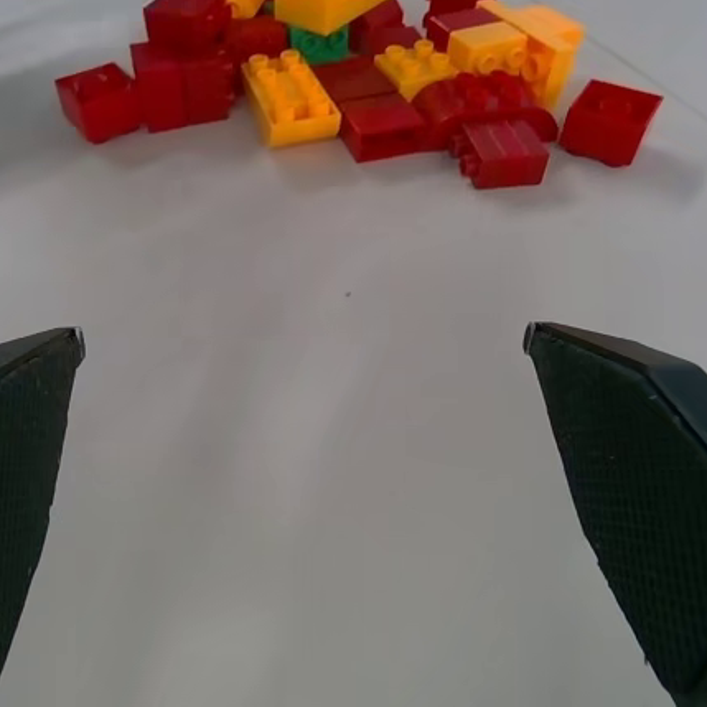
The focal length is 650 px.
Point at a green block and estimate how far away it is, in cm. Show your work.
Position in the image: (317, 48)
Edge pixels: (292, 46), (348, 44)
Size in the image = √((348 - 292)² + (46 - 44)²) = 56 px
Actual size ≈ 2.8 cm
Distance = focal length × actual size / size in the image = 650 × 2.8 / 56 = 32.5 cm
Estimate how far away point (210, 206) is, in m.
0.265
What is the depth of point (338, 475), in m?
0.180
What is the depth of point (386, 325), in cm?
21.9
